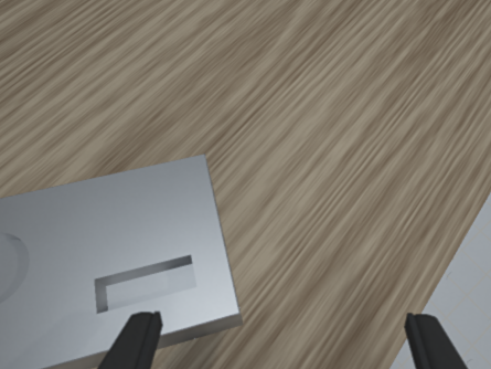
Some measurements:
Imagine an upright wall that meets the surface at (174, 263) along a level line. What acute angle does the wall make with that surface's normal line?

87°

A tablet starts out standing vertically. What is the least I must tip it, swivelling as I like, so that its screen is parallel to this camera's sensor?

66°

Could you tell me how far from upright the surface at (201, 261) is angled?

90°

